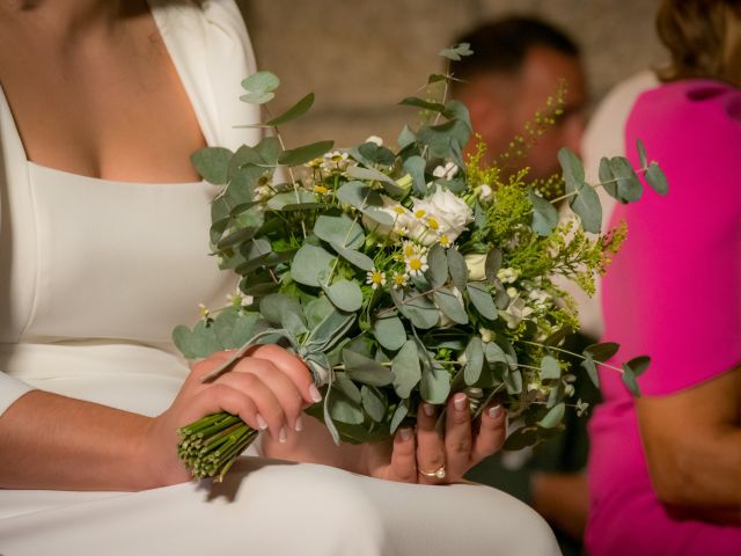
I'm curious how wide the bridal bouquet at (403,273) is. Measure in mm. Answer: 372 mm.
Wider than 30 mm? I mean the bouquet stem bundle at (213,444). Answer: Yes.
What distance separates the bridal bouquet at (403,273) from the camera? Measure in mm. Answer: 1362 mm.
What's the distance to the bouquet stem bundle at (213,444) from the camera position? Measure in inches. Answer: 50.3 in.
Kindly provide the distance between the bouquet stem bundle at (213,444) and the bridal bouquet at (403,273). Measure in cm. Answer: 21.7 cm.
